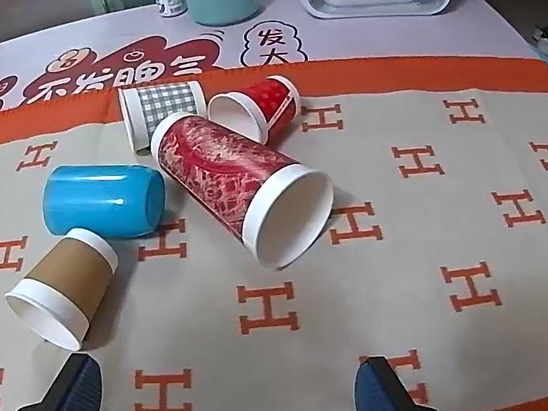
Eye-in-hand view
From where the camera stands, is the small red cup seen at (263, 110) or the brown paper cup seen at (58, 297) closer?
the brown paper cup
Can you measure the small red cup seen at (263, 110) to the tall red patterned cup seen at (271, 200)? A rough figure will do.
15 cm
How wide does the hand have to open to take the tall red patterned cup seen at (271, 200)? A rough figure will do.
8 cm
